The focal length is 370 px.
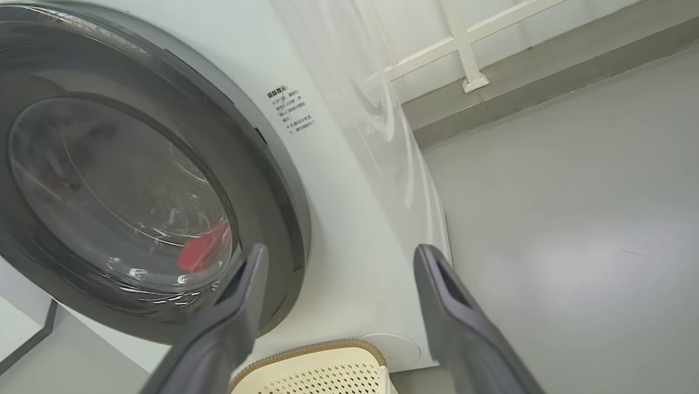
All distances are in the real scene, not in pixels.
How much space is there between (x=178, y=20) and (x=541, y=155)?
2.747 feet

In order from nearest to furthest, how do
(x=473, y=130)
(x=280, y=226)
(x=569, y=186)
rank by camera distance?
(x=280, y=226), (x=569, y=186), (x=473, y=130)

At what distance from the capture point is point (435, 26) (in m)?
1.05

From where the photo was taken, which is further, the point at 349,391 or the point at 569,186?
the point at 569,186

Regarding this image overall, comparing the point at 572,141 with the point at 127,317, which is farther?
the point at 572,141

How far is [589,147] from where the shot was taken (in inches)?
32.79

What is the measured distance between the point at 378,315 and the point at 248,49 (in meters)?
0.38

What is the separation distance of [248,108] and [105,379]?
112.3cm

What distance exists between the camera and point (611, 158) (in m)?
0.78

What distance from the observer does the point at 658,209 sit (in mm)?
642

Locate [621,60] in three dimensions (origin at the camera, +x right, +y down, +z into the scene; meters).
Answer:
(0.693, -0.347, 0.955)

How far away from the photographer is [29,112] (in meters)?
0.39

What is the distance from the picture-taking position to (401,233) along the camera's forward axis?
1.434 ft

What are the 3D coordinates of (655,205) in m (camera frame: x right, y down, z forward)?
(0.525, 0.015, 0.649)

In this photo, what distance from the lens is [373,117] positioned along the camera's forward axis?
48.4cm

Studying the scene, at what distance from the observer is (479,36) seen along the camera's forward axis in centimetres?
103.6

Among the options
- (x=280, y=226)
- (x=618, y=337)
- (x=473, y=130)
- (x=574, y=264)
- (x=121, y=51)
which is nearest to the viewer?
(x=121, y=51)

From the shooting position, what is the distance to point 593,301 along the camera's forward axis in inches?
22.50

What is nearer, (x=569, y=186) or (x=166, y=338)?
(x=166, y=338)

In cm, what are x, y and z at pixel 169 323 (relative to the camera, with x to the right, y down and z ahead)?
(-26.9, 18.9, 53.1)

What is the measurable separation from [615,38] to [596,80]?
11.3cm

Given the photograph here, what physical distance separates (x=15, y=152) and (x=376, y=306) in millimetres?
499

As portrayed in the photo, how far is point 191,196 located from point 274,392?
0.35 m
